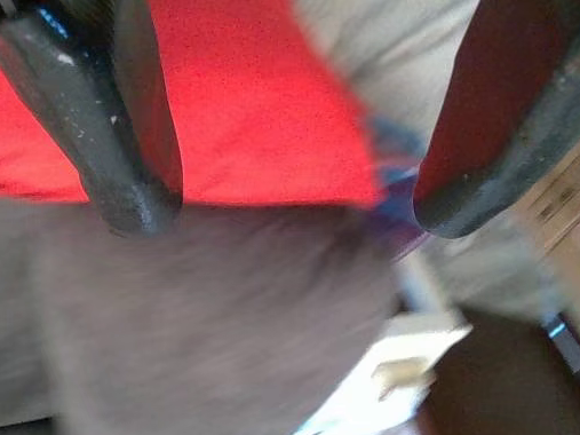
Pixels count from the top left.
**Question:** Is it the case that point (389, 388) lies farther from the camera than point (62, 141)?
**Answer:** yes

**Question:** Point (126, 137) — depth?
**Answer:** The depth is 2.4 in.

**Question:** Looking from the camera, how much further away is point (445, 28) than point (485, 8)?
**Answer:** Around 27.9 in, I think.

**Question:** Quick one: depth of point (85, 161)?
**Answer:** I'd estimate 2.5 in.

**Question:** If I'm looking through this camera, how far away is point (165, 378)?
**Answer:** Depth: 12.4 in.

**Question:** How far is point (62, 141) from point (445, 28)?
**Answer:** Looks like 33.2 in.

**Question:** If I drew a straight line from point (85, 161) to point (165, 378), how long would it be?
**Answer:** Close to 11.3 in.

